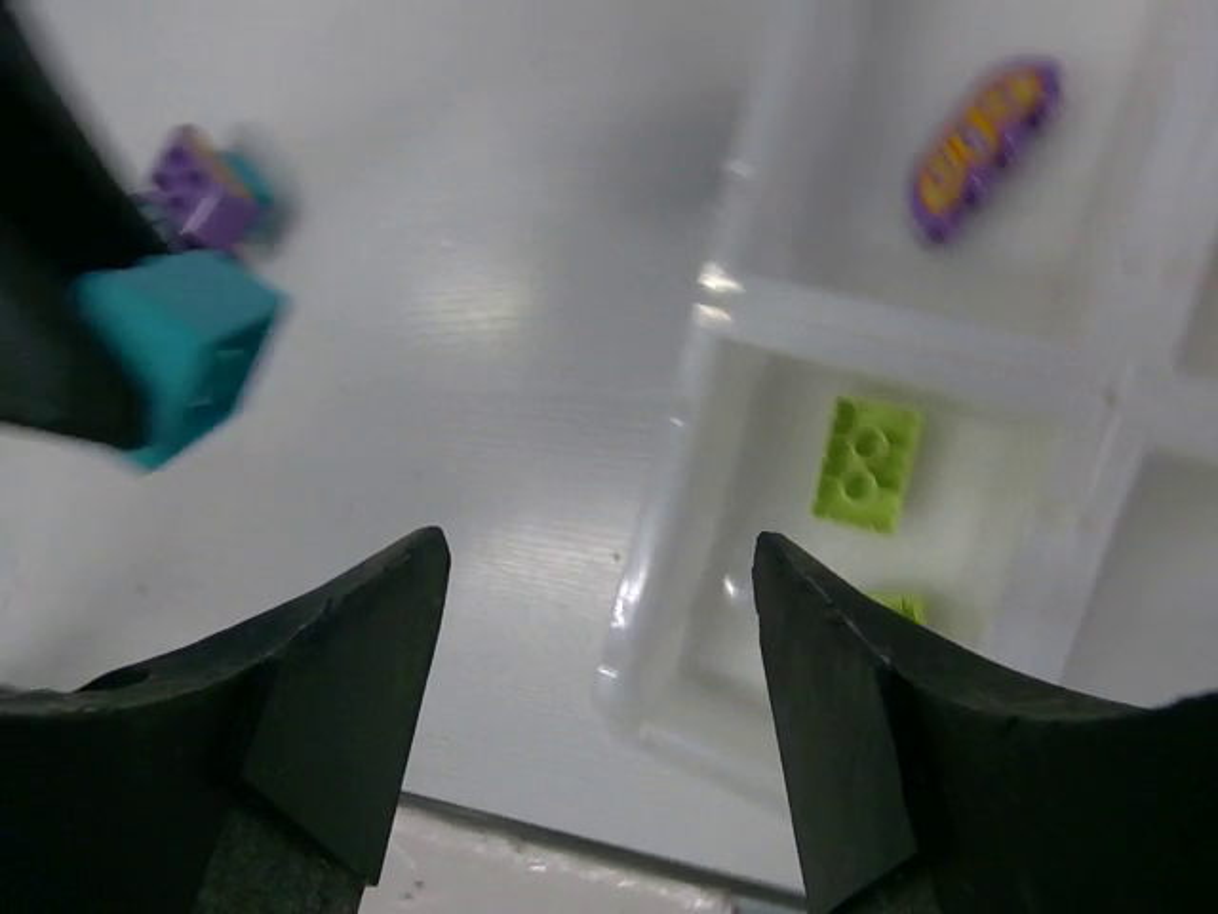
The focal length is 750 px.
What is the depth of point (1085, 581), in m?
0.200
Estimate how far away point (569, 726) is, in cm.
34.8
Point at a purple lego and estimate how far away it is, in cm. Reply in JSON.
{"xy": [1017, 96], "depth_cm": 23.8}
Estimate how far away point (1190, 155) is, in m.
0.188
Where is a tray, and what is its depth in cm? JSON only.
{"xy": [1106, 427], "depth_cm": 19.7}
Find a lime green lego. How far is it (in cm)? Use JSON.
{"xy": [872, 437], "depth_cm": 27.4}
